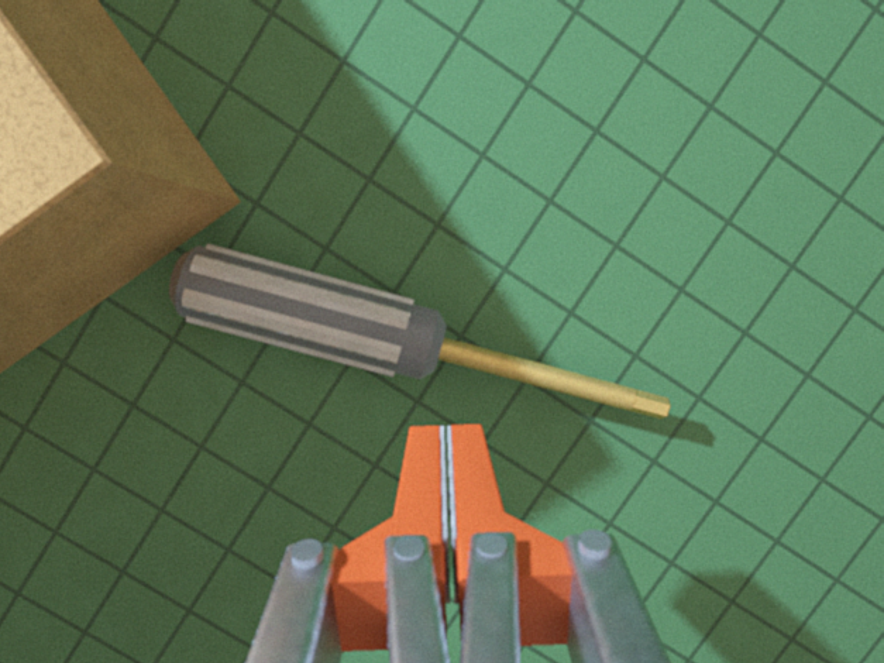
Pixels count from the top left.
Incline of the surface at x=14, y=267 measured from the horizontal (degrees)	90
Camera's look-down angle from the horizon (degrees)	83
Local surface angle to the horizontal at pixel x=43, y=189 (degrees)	0
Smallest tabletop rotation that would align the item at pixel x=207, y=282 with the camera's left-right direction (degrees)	15
